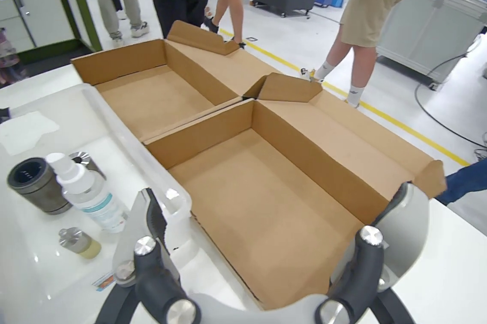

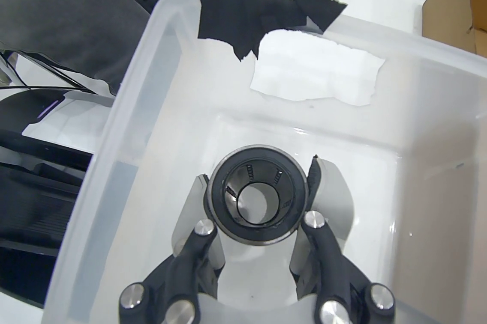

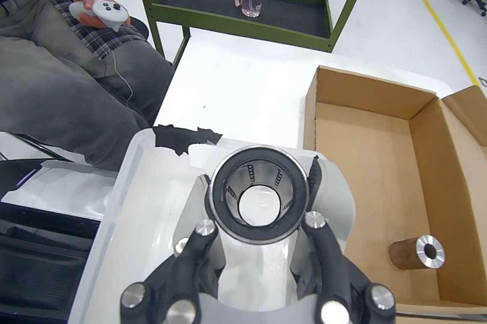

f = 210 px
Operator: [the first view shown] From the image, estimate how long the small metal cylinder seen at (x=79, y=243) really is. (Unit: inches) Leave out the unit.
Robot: 2.2
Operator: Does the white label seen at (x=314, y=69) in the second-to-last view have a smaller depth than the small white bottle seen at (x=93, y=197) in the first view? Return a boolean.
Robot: true
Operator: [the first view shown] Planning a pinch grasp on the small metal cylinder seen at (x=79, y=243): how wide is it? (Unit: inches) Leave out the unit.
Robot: 1.0
